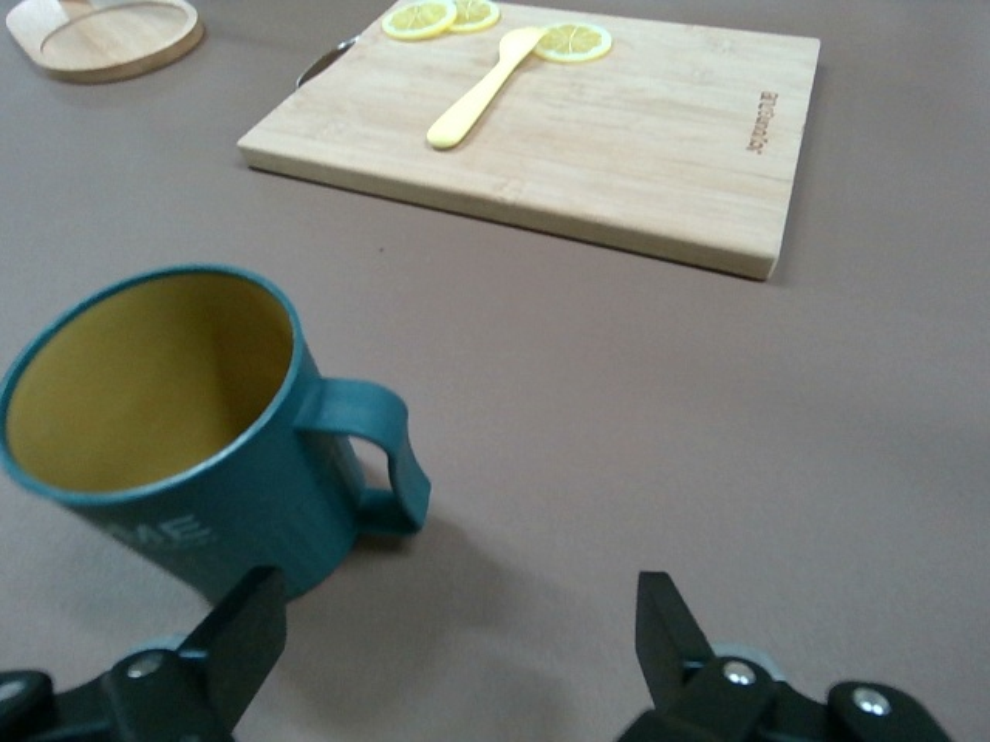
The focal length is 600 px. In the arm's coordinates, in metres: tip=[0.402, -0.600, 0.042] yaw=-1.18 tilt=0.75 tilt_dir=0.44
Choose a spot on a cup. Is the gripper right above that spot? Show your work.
Cup: at (164, 449)
Spot straight below the gripper: (478, 650)
Error right in the picture ~ -0.114 m
Error up in the picture ~ 0.064 m
Picture right, in the arm's axes = (cos(yaw), sin(yaw)) = (cos(-1.18), sin(-1.18)) = (0.381, -0.925)
Picture up, in the arm's axes = (-sin(yaw), cos(yaw)) = (0.925, 0.381)
Move = error right * picture right + error up * picture up = -0.114 * (0.381, -0.925) + 0.064 * (0.925, 0.381) = (0.016, 0.130) m
Target = tip + move = (0.402, -0.600) + (0.016, 0.130) = (0.418, -0.470) m
Length of the move = sqrt(0.016**2 + 0.130**2) = 0.131 m
Lined up (within 0.02 m)? 0.131 >= 0.02, so no
